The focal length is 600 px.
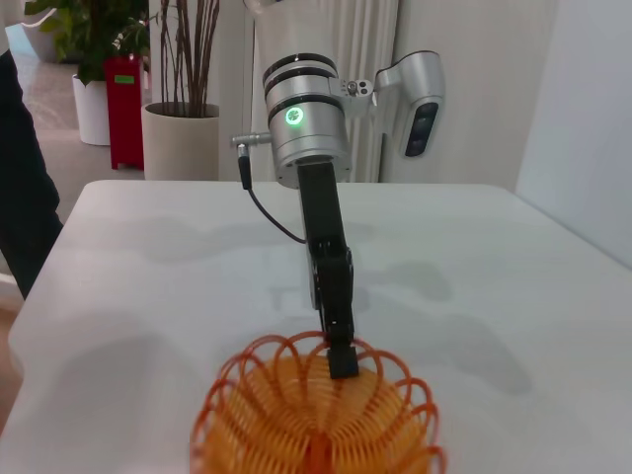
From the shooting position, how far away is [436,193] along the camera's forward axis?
85.2 cm

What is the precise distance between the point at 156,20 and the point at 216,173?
26.74 inches

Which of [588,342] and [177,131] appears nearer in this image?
[588,342]

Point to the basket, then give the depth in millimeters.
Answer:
(297,426), 337 millimeters

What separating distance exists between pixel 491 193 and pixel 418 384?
52.0 cm

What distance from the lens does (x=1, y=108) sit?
1173mm

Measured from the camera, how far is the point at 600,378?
44.5 centimetres

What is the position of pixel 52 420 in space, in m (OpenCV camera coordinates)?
(-0.162, 0.109, 0.363)

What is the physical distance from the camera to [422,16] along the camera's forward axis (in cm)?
133.8

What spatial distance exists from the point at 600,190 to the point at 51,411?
0.622 meters

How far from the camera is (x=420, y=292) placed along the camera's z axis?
1.816 ft

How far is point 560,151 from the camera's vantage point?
0.791 m

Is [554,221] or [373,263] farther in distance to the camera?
[554,221]

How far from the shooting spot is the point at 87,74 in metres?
2.778

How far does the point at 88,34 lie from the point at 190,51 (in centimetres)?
83.3

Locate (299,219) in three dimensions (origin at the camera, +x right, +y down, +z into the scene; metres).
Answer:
(-0.027, -0.022, 0.713)

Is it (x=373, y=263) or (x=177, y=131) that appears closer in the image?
(x=373, y=263)

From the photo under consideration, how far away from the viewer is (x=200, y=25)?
202.0 centimetres
